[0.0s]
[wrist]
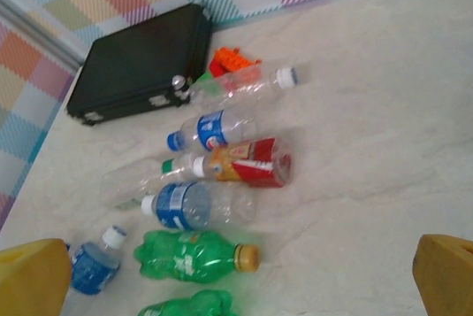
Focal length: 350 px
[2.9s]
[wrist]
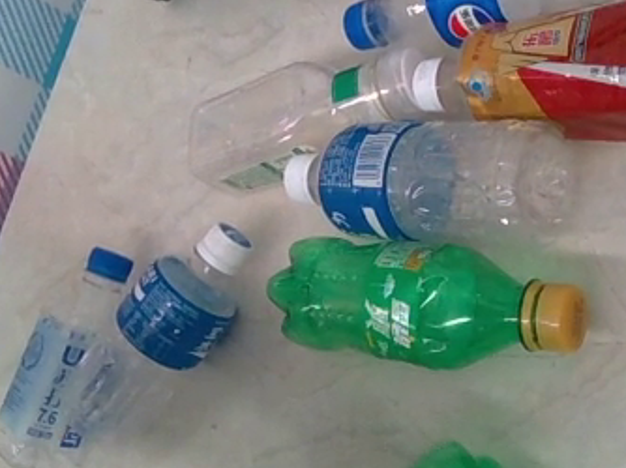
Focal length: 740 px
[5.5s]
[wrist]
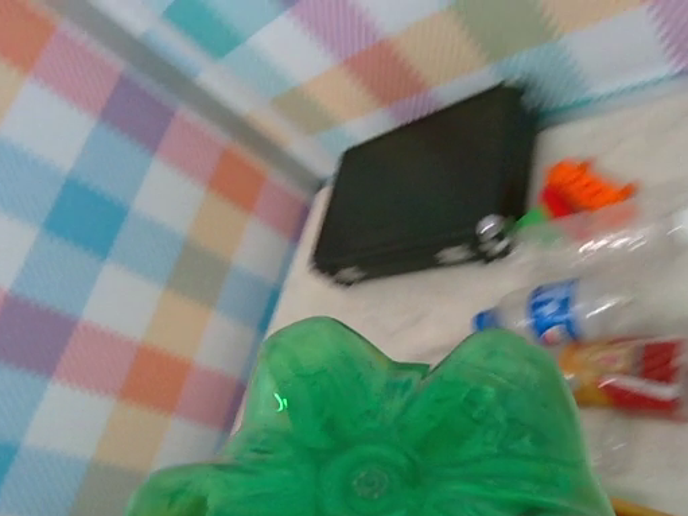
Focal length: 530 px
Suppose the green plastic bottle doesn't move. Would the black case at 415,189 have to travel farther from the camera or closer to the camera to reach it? closer
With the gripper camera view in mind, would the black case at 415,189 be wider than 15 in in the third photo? no
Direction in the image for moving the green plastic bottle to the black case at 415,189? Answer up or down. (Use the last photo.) up
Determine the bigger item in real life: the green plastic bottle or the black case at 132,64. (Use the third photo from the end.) black case
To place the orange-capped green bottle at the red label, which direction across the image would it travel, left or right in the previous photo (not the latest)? right
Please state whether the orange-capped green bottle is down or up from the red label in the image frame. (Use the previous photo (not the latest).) down
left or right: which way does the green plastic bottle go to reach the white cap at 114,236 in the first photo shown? left
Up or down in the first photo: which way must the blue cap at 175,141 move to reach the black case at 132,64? up
